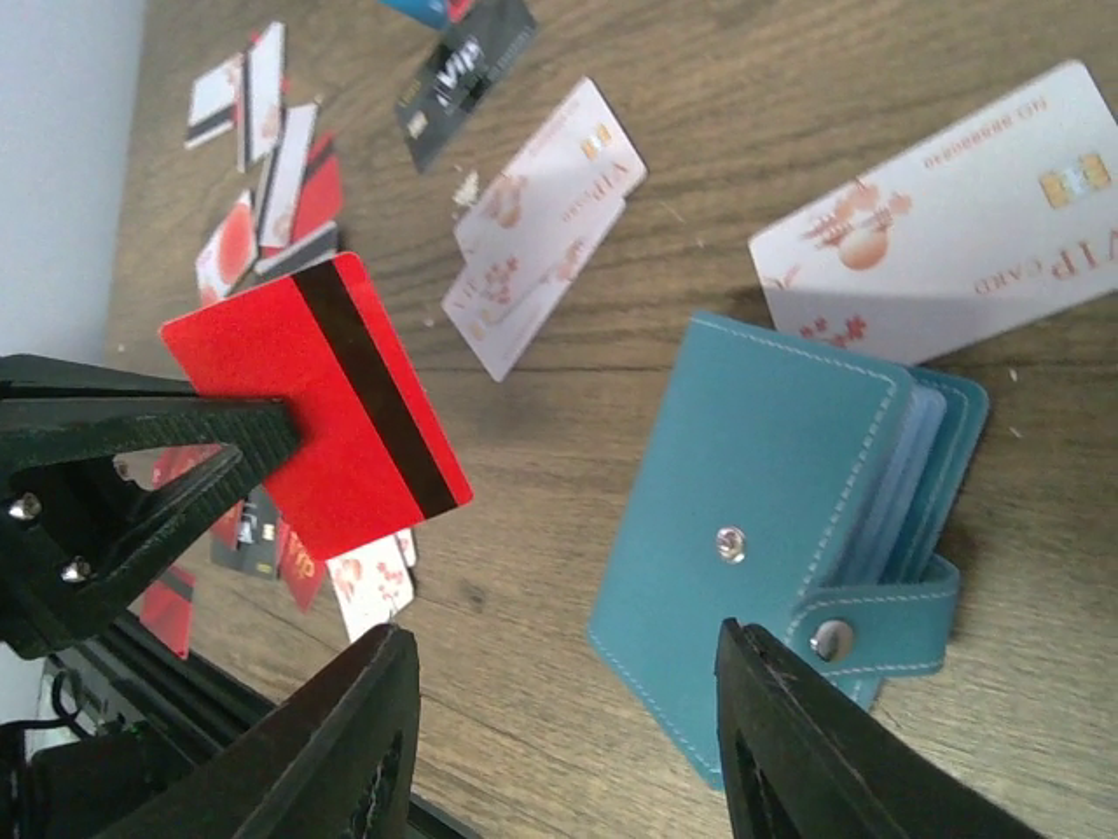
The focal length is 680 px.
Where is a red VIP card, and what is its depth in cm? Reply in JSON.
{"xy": [308, 339], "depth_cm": 17.9}
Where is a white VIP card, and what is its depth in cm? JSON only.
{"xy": [980, 235], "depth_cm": 16.5}
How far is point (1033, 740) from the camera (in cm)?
15.0
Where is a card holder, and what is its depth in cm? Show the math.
Position in the image: (778, 432)
Opposite edges: (621, 527), (953, 612)
Apparent span = sqrt((953 - 621)^2 + (612 - 527)^2) = 343 px
True span: about 8.7 cm
Distance from the camera = focal length * true span / apparent span = 680 * 8.7 / 343 = 17.2 cm
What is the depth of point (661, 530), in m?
0.19
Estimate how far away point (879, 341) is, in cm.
17.9
